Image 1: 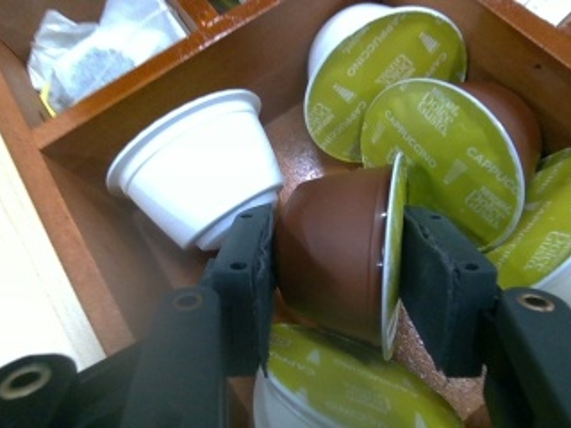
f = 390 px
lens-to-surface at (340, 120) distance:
4.9 inches
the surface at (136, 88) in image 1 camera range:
4.2 inches
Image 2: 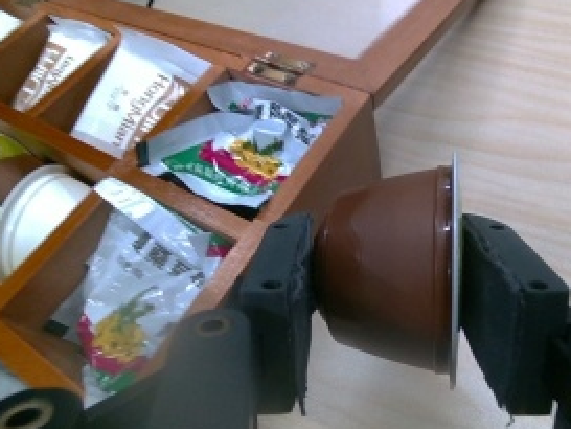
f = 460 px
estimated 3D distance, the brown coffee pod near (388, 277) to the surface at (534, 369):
1.2 inches
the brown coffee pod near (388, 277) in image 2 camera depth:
3.3 inches
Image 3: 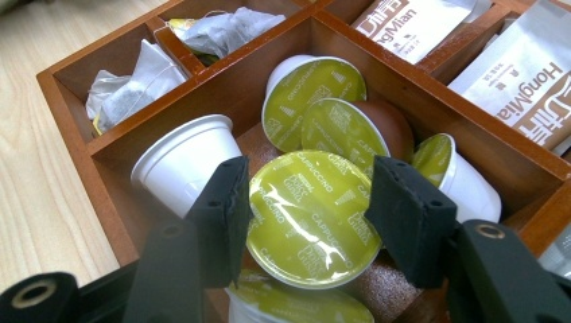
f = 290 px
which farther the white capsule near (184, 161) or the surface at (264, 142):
the surface at (264, 142)
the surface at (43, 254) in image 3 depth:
6.1 inches
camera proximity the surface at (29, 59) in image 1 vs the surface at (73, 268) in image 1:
the surface at (73, 268) in image 1
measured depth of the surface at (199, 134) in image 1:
4.1 inches
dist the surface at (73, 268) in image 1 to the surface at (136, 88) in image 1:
2.0 inches
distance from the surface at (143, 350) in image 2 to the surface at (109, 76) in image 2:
5.1 inches
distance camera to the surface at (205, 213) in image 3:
2.7 inches
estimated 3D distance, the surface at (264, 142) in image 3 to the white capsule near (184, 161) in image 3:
2.3 inches
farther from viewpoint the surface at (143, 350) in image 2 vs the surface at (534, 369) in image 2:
the surface at (143, 350) in image 2
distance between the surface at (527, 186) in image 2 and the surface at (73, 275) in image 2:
7.0 inches
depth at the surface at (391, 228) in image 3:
3.1 inches
